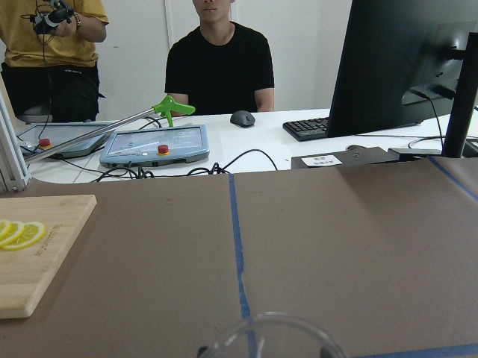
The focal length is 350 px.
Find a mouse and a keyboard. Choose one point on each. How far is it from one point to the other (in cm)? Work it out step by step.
Mouse: pixel (241, 118), depth ≈ 119.7 cm
Keyboard: pixel (306, 130), depth ≈ 109.9 cm
Offset across the image ≈ 21.3 cm
Depth offset = 119.7 - 109.9 = 9.8 cm
Total distance = √(offset across the image² + depth offset²) = √(21.3² + 9.8²) = 23.4 cm
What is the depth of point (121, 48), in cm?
229.9
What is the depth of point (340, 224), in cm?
51.8
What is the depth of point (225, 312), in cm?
37.9
